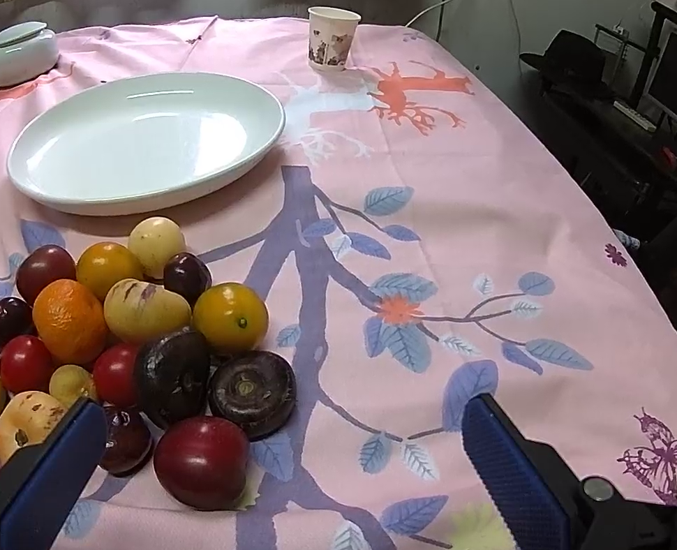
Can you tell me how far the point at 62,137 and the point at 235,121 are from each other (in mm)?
180

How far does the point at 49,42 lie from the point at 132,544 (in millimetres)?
723

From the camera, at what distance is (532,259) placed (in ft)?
0.99

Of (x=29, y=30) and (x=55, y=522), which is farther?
(x=29, y=30)

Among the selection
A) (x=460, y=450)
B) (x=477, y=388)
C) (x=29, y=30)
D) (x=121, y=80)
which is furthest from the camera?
(x=29, y=30)

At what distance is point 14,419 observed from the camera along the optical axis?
0.14 meters

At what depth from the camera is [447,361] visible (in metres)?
0.23

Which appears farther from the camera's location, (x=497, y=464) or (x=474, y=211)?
(x=474, y=211)

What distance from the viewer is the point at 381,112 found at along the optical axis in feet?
1.47

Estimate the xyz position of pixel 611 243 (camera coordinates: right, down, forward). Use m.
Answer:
(0.246, -0.028, 0.329)

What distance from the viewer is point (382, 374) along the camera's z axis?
0.22 meters

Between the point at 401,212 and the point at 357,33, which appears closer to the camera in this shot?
the point at 401,212

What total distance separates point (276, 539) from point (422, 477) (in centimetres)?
7.6

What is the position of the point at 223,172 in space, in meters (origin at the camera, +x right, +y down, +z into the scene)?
(-0.078, -0.072, 0.283)

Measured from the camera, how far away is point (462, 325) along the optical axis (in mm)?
249

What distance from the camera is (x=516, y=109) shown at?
4.412 ft

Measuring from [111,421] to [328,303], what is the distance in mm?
140

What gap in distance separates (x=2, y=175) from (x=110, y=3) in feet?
3.50

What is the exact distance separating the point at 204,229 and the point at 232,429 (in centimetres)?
16.8

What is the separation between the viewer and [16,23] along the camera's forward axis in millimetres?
923

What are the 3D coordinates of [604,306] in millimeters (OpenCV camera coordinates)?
(196, 22, 270)

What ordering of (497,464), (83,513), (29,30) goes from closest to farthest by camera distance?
(497,464) < (83,513) < (29,30)

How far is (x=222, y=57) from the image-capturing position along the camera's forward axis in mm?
561
